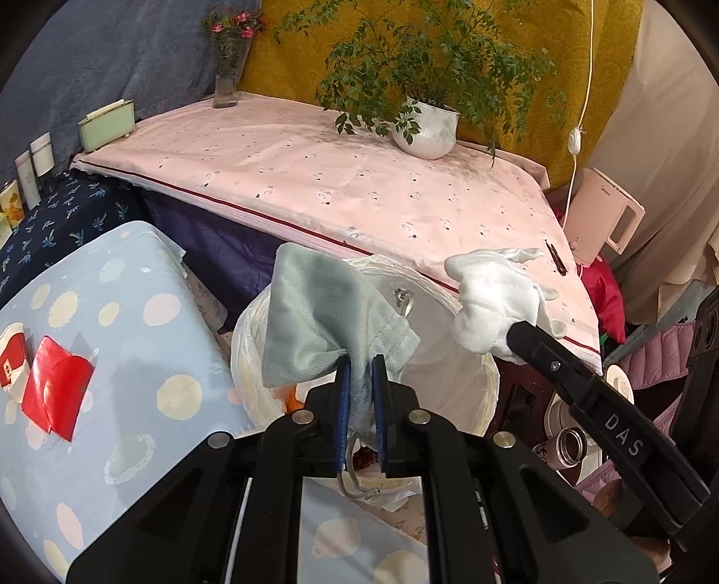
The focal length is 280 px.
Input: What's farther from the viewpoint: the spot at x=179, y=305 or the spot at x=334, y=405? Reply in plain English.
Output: The farther one is the spot at x=179, y=305.
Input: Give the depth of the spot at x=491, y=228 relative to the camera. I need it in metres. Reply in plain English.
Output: Roughly 0.429 m from the viewpoint.
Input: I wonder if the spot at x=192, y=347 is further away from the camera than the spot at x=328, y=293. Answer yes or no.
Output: yes
